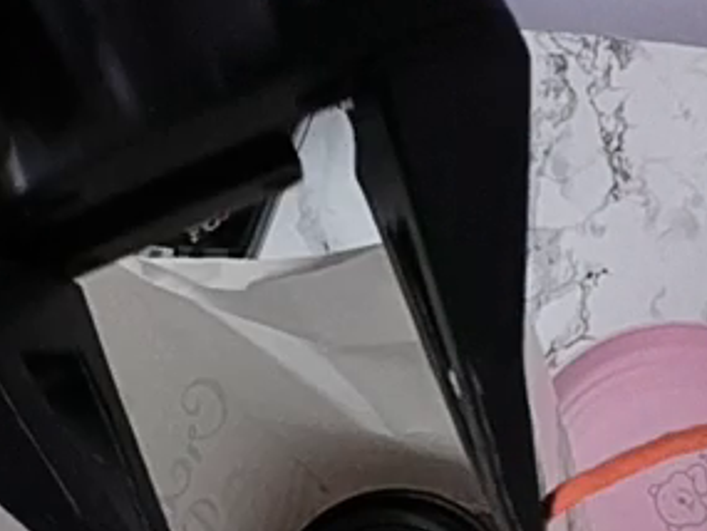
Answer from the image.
What's the range from the camera to the spot at pixel (673, 48)? I need it in centimetres. Roughly is fine. About 66 centimetres from the camera.
For the spot at pixel (591, 323) and the spot at pixel (410, 43), which is farther from the camera? I'd go with the spot at pixel (591, 323).
Estimate how far from the lens the spot at pixel (450, 35) is. I need it in centimetres. Roughly is fine. Maybe 11 centimetres.
In terms of distance to the camera, which is greater: the spot at pixel (648, 323) or the spot at pixel (97, 482)? Looks like the spot at pixel (648, 323).
Checking: how far is the spot at pixel (690, 132) from my camera right now? I need it in centimetres. Roughly is fine. Looks like 59 centimetres.
